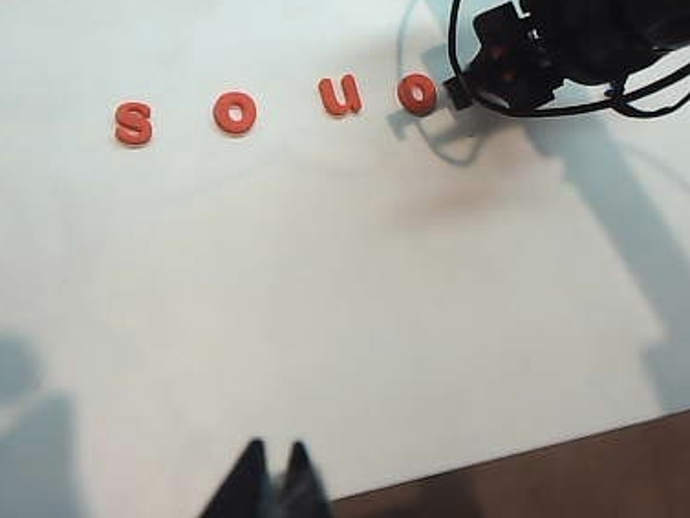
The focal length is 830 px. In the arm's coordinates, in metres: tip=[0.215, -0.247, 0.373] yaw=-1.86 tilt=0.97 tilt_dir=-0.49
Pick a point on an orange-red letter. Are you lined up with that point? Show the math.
Orange-red letter: pixel (326, 86)
Spot straight below the gripper: (128, 508)
Gap right in the image ≈ 0.085 m
Gap up in the image ≈ 0.235 m
Image right, in the arm's axes = (cos(yaw), sin(yaw)) = (cos(-1.86), sin(-1.86)) = (-0.285, -0.958)
Image up, in the arm's axes = (-sin(yaw), cos(yaw)) = (0.958, -0.285)
Move = gap right × image right + gap up × image up = 0.085 × (-0.285, -0.958) + 0.235 × (0.958, -0.285) = (0.201, -0.148) m
Goal = tip + move = (0.215, -0.247) + (0.201, -0.148) = (0.416, -0.395) m
Distance to move = √(0.201² + (-0.148)²) = 0.250 m
Lined up (within 0.02 m)? 0.250 ≥ 0.02, so no
